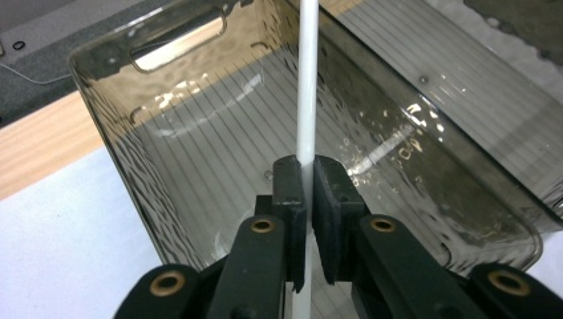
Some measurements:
Question: What depth does the camera see pixel 381,128 at?
Answer: Its depth is about 20.3 cm.

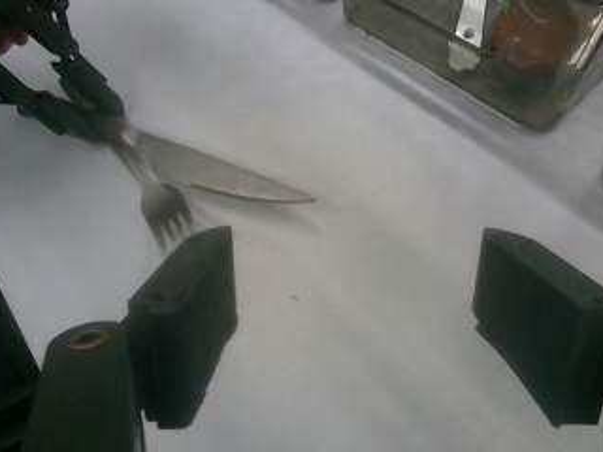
Question: What depth does the camera see pixel 407,413 at?
Answer: Its depth is about 16.7 cm.

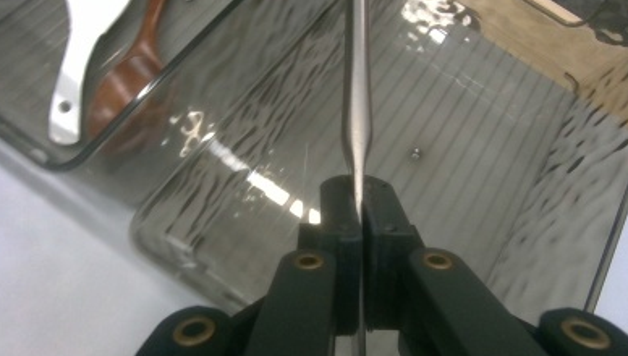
Question: What depth does the camera see pixel 445,16 at?
Answer: Its depth is about 25.7 cm.

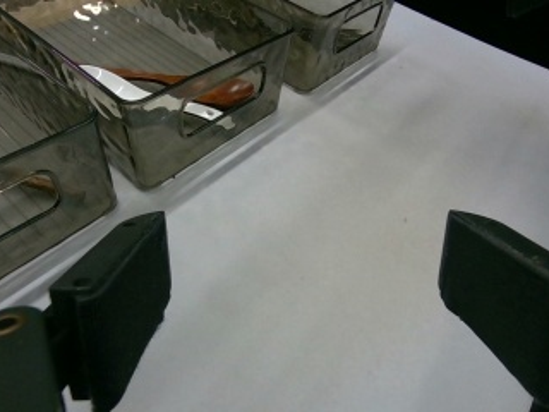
Question: What depth does the camera see pixel 225,21 at?
Answer: Its depth is about 32.8 cm.

